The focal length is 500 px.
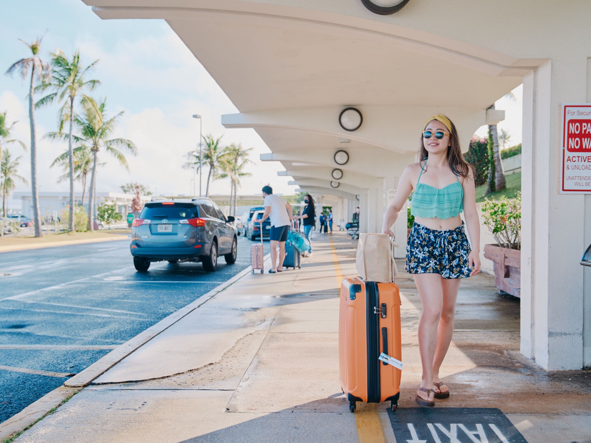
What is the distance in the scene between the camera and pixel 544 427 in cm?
299

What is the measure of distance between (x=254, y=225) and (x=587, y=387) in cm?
2109

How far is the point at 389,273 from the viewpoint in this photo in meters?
3.16

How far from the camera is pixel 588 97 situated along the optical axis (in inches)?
158

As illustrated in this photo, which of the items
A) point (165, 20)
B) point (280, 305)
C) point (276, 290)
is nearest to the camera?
point (165, 20)

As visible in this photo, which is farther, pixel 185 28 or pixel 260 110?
pixel 260 110

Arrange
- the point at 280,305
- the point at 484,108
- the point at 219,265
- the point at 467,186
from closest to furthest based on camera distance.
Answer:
the point at 467,186, the point at 280,305, the point at 484,108, the point at 219,265

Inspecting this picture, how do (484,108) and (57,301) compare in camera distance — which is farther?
(484,108)

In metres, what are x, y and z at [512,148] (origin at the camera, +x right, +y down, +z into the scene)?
(14.68, -4.91, 33.61)

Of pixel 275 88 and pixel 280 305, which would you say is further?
pixel 275 88

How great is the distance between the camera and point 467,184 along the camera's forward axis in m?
3.38

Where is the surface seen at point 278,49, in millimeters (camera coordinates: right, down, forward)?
(-241, -2487, 7151)

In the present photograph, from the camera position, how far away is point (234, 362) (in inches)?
172

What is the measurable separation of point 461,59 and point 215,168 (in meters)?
48.2

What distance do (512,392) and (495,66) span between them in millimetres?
2684

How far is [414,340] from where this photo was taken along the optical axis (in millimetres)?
5070

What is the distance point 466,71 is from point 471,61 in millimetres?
4087

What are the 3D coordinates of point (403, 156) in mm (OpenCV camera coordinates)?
(3303, -2003, 15172)

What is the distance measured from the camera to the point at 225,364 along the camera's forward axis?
14.1 feet

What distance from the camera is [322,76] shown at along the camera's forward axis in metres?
8.62

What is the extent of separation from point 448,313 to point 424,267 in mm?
404

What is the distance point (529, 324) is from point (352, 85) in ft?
20.0

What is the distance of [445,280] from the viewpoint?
11.0 feet
